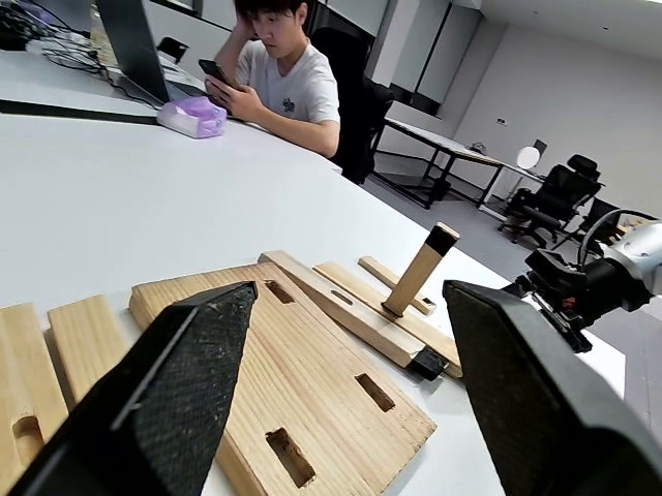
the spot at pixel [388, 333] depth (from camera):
32.7 centimetres
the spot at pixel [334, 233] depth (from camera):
53.1 centimetres
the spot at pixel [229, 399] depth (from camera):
8.2 centimetres
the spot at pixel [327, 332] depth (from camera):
29.5 centimetres
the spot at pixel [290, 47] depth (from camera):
100.7 centimetres
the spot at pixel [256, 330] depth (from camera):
26.7 centimetres
